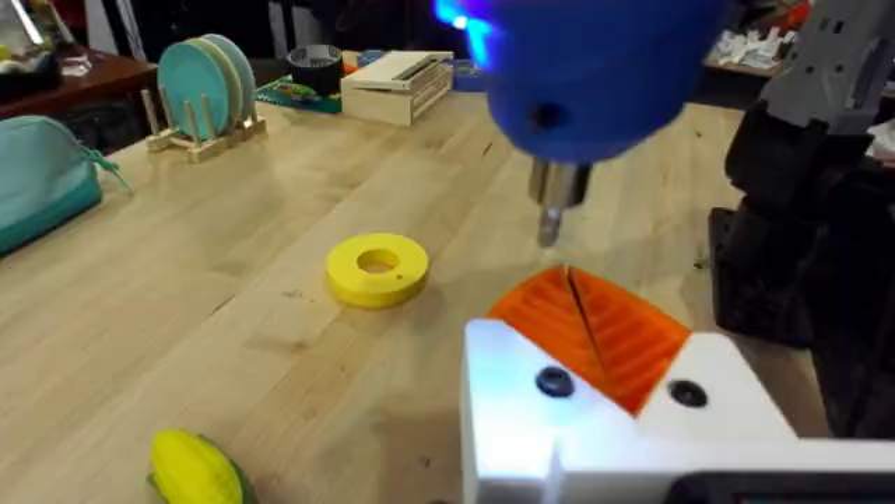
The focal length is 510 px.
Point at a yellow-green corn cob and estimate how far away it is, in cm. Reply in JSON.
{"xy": [196, 469], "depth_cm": 27.1}
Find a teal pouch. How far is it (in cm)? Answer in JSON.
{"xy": [41, 182], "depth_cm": 48.9}
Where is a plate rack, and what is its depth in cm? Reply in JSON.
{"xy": [207, 146], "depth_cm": 63.7}
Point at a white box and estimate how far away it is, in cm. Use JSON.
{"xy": [399, 84], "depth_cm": 72.0}
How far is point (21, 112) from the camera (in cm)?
107.5
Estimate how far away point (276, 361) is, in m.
0.375
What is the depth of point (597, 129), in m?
0.077
